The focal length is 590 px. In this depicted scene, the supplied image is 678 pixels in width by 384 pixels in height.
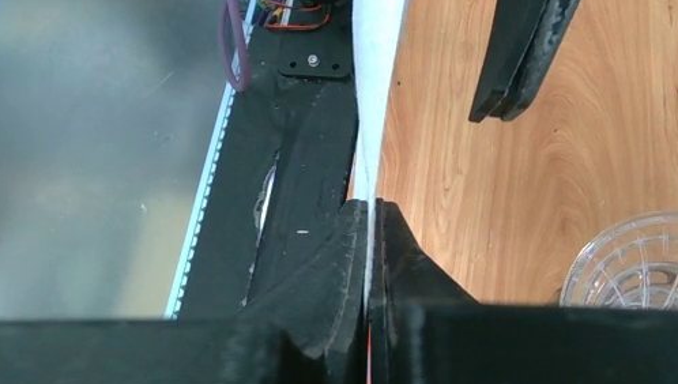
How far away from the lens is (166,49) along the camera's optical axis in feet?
1.874

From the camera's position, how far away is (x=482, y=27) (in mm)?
500

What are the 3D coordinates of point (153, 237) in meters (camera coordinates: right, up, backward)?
(-0.157, -0.038, -0.511)

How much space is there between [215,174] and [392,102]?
0.542 feet

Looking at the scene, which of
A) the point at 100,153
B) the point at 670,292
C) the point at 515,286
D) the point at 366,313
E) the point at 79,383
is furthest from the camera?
the point at 100,153

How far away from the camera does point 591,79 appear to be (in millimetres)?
463

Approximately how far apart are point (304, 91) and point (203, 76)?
0.103 m

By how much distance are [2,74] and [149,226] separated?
258mm

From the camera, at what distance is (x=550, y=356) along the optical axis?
0.033m

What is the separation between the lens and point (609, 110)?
45.2 centimetres

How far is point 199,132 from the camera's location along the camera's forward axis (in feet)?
1.746

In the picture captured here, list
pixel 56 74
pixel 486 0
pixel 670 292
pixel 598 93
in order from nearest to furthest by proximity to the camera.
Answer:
pixel 670 292
pixel 598 93
pixel 486 0
pixel 56 74

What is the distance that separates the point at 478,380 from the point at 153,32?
1.991ft

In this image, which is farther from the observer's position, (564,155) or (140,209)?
(140,209)

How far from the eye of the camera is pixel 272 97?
0.524 metres

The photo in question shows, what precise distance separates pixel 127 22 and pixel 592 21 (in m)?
0.449

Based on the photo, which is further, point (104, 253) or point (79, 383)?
point (104, 253)

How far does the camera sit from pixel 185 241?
501 millimetres

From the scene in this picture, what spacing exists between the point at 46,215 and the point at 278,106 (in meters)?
0.233

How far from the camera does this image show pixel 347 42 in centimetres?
52.0

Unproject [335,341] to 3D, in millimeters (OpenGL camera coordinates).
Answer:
(0, -17, -67)

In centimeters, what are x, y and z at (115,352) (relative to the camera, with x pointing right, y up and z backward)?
(-1.3, -0.9, -3.5)

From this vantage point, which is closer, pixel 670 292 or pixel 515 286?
pixel 670 292
